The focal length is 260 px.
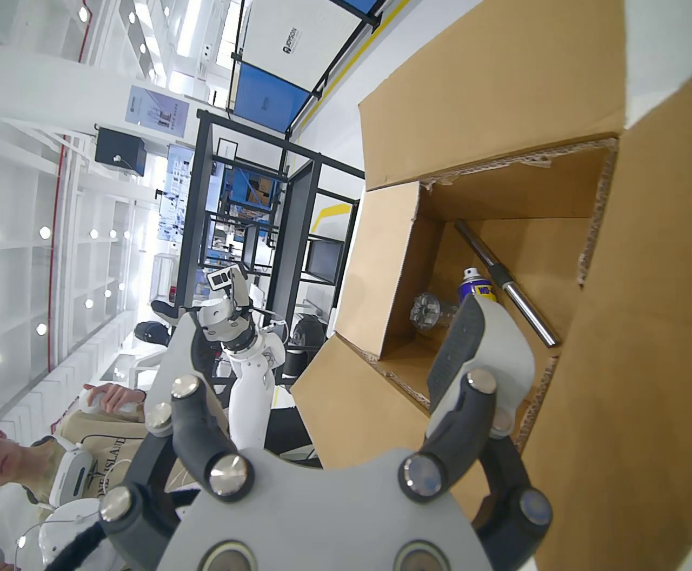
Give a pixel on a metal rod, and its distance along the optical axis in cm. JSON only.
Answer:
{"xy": [506, 282], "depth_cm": 33.4}

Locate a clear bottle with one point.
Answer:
(429, 312)

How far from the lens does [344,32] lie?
2.392m

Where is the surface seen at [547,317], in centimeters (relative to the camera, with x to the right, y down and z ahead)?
(24.4, 3.8, 29.7)

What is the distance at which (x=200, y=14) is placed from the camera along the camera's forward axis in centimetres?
388.1

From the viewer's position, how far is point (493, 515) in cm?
6.3

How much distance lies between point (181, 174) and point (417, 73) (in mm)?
3850

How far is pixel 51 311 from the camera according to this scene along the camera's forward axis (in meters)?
3.607

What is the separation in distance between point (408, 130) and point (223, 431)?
1.098 ft

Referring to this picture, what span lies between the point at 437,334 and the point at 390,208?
226 mm

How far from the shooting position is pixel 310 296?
8.926ft

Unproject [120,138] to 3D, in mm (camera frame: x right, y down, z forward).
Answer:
(-2474, -1667, 2756)

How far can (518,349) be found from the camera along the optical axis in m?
0.079

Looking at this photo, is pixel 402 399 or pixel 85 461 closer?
pixel 402 399

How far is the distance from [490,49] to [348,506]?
0.297 meters

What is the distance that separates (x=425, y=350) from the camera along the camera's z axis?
413mm

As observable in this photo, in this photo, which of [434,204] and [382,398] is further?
[434,204]

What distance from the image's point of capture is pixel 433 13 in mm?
1592

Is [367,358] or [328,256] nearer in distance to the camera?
[367,358]
